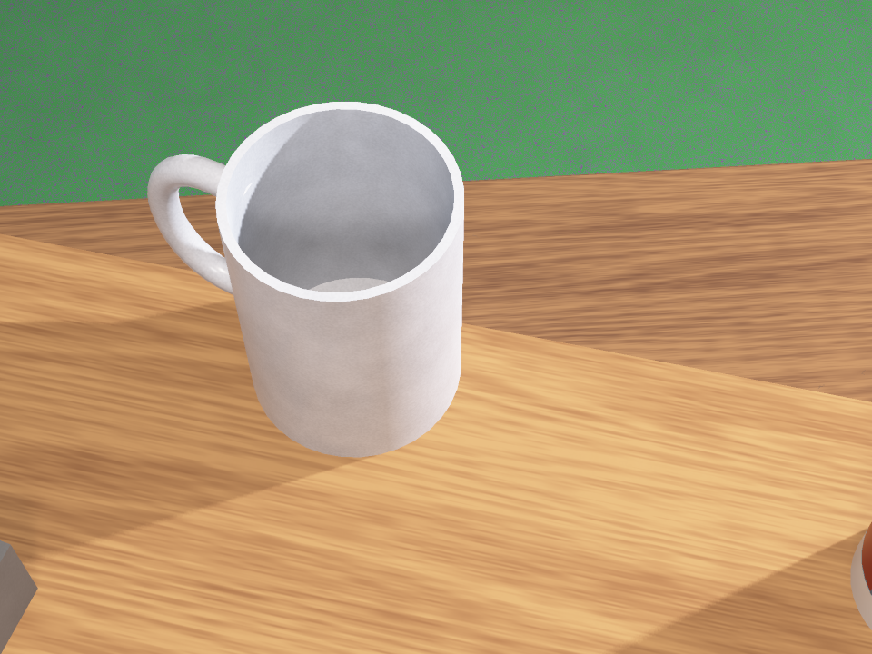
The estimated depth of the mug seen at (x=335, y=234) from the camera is 50.0cm.
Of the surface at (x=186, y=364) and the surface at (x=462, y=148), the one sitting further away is the surface at (x=462, y=148).
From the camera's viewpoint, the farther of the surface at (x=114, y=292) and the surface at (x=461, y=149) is the surface at (x=461, y=149).
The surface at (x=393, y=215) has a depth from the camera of 48.7cm.
